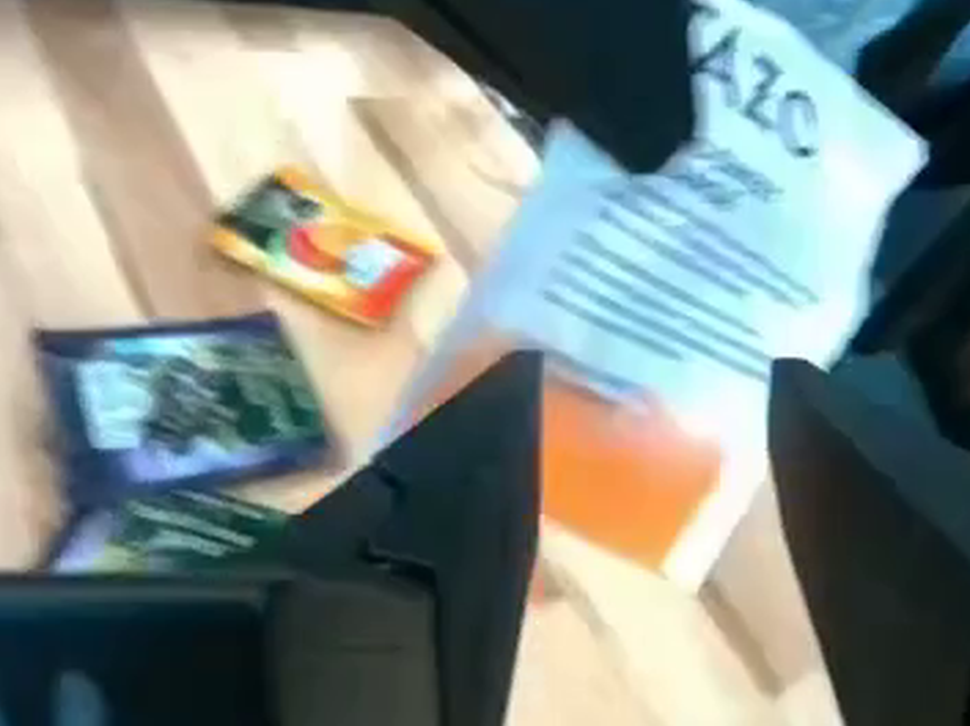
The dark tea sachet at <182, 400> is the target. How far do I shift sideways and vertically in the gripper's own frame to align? Left: 5.4 in / down: 3.3 in
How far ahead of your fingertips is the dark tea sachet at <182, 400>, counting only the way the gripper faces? Roughly 5.7 in
